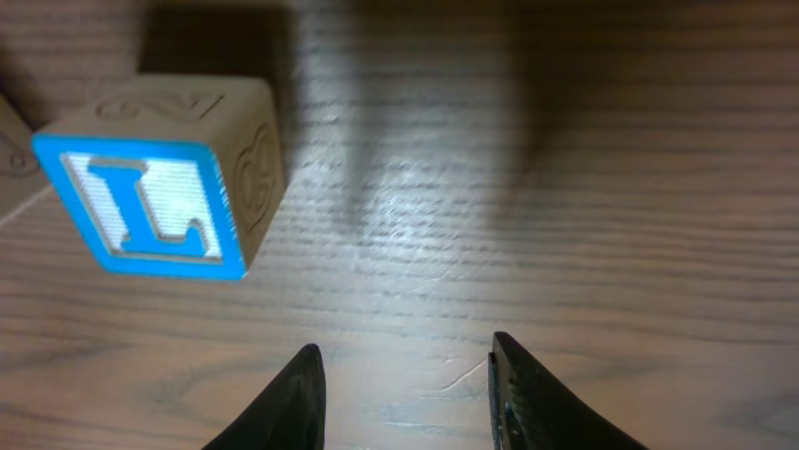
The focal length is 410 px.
Input: Determine whether the cube seen at x=162, y=163 is within 5 cm of the end-effector fingertips.
Output: Nope.
